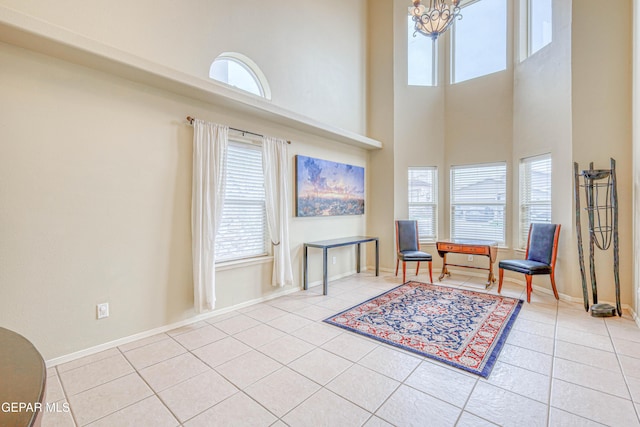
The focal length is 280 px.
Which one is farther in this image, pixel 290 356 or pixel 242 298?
pixel 242 298

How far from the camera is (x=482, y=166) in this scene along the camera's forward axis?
539 centimetres

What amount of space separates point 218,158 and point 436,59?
5.02 metres

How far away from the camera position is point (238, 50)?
11.8 ft

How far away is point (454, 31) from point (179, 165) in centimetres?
591

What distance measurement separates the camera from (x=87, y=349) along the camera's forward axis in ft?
8.29

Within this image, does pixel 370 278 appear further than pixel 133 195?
Yes

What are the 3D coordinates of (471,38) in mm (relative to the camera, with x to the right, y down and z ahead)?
(2965, -3425, 5570)

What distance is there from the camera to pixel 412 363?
7.78ft

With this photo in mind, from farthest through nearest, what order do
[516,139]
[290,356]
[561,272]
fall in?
[516,139] → [561,272] → [290,356]

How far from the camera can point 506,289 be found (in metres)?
4.50

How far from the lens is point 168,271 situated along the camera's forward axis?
3.04 metres

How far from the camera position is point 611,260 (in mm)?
3568

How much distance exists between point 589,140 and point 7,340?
5372mm

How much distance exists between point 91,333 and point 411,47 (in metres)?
6.78

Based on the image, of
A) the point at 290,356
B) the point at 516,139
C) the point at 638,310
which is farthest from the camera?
the point at 516,139

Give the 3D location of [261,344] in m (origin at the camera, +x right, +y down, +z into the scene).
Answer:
(-0.56, 1.25, 2.71)

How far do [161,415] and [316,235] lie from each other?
324 centimetres

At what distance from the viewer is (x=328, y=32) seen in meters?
4.90

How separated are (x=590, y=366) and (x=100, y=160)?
451 cm

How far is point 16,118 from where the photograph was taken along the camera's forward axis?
221 centimetres

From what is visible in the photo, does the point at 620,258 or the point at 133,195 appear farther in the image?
the point at 620,258

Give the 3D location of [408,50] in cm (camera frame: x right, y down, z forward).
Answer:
(180, -331, 578)
